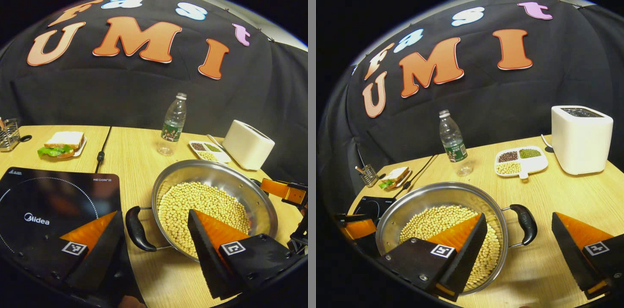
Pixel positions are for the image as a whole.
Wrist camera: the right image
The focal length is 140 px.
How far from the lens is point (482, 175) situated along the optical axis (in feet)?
1.316

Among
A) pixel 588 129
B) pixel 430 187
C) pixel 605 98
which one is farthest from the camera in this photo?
pixel 605 98

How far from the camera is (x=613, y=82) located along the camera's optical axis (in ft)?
0.998

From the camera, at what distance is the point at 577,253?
0.047 metres

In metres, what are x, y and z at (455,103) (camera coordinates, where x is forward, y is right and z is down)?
(0.615, -0.084, -0.270)

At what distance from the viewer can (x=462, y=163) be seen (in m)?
0.414

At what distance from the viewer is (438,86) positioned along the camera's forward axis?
58.2 centimetres

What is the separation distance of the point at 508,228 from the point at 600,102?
0.766m

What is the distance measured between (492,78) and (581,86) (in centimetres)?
43.5

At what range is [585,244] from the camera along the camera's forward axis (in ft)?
0.168

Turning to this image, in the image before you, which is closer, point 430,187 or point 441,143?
point 430,187

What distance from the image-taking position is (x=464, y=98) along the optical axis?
0.598 metres

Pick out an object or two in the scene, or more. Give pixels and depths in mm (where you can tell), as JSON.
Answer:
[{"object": "clear plastic water bottle", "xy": [453, 143]}, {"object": "white box-shaped toaster", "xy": [581, 139], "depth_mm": 201}, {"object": "light wooden table", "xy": [606, 205], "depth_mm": 142}]

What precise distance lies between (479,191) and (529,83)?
1.866ft

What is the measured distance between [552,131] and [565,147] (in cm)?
14.3

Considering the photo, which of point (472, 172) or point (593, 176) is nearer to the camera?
point (593, 176)

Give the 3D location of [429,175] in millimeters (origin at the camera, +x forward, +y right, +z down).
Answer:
(511, -163, 90)

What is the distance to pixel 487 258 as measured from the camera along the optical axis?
0.152 meters
